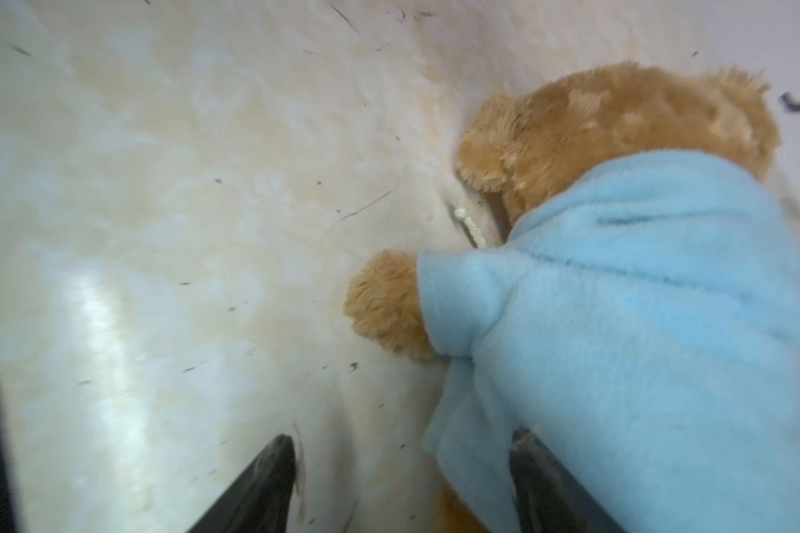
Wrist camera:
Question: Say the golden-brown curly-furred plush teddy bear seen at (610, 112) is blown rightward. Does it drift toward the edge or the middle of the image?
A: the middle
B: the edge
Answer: B

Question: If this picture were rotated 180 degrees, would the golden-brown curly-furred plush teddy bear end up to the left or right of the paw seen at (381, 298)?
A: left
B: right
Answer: A

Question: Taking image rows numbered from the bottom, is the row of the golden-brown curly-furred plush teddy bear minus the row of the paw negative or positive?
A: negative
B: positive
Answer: B

